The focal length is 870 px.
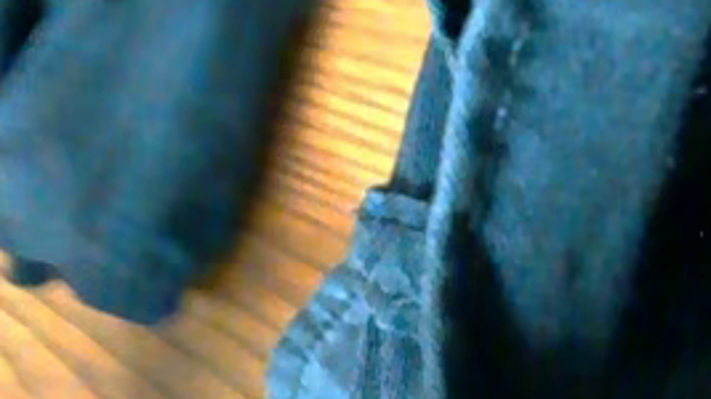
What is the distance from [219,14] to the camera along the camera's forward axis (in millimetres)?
242

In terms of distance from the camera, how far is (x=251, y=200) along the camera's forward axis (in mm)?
268

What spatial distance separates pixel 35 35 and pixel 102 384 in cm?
11.6

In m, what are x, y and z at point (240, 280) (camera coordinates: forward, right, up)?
(0.268, -0.034, -0.025)

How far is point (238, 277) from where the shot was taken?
0.268 metres

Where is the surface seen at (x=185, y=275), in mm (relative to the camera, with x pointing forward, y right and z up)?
(258, -49, -22)

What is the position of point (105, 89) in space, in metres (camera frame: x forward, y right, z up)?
(0.265, -0.073, 0.032)

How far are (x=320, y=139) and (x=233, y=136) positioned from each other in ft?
0.083

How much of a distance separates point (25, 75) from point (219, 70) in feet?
0.260

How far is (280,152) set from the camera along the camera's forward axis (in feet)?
0.867

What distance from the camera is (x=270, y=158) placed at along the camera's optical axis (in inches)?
10.47

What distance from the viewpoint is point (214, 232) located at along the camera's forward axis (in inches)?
10.23

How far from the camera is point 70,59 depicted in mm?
275

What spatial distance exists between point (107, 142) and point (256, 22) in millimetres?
58

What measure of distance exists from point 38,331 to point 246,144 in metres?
0.121

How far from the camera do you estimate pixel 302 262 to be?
0.256 m

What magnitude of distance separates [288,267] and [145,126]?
0.057 meters

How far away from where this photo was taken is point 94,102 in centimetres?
26.6
